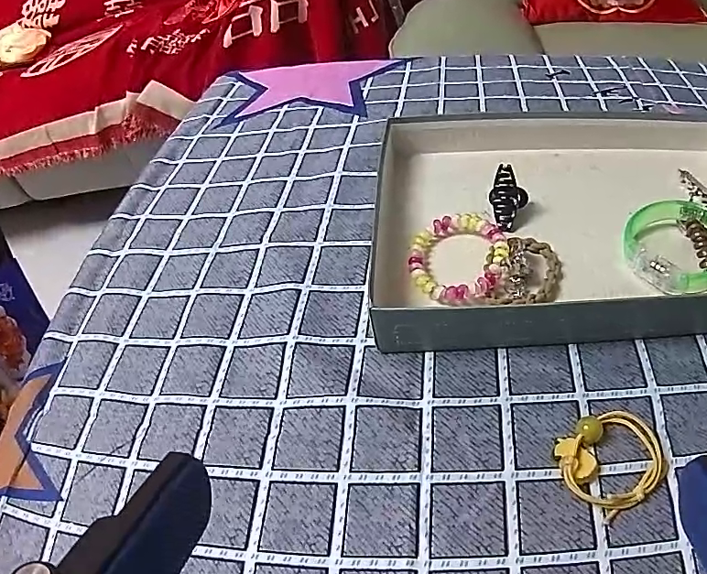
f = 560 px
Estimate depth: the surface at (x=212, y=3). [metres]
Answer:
1.234 metres
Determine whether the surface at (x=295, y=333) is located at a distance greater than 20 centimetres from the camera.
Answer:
Yes
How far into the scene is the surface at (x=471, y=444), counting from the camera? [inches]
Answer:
10.3 inches
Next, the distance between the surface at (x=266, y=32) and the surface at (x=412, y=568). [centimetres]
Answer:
96.9 centimetres
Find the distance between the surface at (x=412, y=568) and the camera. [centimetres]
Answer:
22.2 centimetres
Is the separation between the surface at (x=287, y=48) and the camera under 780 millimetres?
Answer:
No
